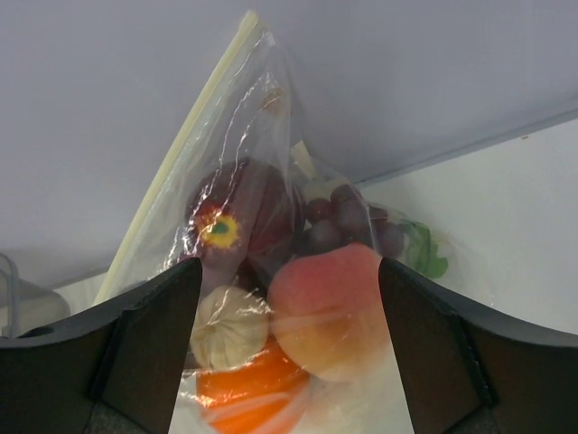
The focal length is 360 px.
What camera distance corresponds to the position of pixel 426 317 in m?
0.10

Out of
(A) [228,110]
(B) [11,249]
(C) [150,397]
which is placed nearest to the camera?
(C) [150,397]

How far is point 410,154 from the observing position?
0.31 m

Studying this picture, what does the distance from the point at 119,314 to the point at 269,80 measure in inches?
6.35

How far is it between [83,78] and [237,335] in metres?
0.15

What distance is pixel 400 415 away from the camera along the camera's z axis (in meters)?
0.26

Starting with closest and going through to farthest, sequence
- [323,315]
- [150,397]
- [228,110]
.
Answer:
[150,397]
[323,315]
[228,110]

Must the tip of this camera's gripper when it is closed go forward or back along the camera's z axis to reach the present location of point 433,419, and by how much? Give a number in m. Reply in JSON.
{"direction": "back", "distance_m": 0.054}

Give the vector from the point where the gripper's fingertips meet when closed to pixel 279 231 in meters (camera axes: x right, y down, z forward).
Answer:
(-0.005, -0.014, 0.045)

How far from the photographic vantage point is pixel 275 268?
190 millimetres

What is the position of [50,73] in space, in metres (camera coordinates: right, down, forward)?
(-0.122, -0.074, 0.176)

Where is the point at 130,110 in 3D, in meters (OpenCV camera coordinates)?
(-0.096, -0.065, 0.207)

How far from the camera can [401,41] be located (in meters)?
0.20

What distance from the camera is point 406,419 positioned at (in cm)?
25.2

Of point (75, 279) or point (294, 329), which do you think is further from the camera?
point (75, 279)

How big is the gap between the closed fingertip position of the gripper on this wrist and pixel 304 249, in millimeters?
59

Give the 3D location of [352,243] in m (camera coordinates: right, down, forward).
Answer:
(0.035, 0.013, 0.207)

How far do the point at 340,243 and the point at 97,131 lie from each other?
0.538ft

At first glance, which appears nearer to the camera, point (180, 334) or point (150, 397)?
point (150, 397)

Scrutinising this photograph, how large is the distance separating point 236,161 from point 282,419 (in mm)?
148

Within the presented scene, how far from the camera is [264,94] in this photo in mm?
212

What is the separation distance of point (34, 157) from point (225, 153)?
128mm

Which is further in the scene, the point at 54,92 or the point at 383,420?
the point at 383,420

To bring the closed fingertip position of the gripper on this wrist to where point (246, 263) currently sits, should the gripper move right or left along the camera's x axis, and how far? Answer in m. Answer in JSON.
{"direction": "left", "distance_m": 0.023}

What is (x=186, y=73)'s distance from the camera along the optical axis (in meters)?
0.19

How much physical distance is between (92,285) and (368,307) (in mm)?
324

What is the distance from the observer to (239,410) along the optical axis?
7.56 inches
